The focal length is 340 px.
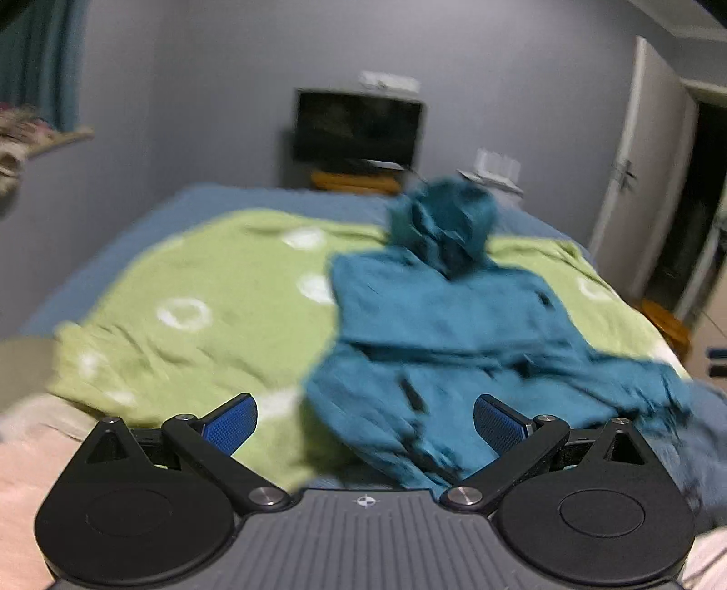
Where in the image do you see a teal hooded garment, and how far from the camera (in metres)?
(436, 336), 0.622 metres

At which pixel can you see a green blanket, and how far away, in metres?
(218, 290), 0.652 metres

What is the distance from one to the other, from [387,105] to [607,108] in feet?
5.252

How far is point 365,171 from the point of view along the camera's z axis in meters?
2.020

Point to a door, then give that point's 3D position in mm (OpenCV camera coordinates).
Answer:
[635,173], at (1956, -1043, 1678)

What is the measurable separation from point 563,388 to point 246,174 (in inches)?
89.41

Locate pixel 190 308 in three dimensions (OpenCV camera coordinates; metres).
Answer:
(-0.335, -0.017, 0.593)

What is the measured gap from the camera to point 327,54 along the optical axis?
5.468 ft

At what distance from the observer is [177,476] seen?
0.060 metres

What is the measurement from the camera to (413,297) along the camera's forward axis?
28.07 inches

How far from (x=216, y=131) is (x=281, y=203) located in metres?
1.385

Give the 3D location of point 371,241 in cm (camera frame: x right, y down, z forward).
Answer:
(2.1, -21.0, 92.2)

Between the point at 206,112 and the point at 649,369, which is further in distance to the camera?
the point at 206,112

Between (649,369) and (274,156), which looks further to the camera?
(274,156)

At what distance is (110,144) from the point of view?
55.14 inches

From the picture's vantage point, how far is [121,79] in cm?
126.4

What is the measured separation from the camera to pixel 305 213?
41.05 inches

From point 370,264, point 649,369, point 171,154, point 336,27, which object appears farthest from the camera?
point 171,154

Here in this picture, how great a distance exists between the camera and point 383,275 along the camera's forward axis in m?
0.768

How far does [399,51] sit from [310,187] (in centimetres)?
111.9
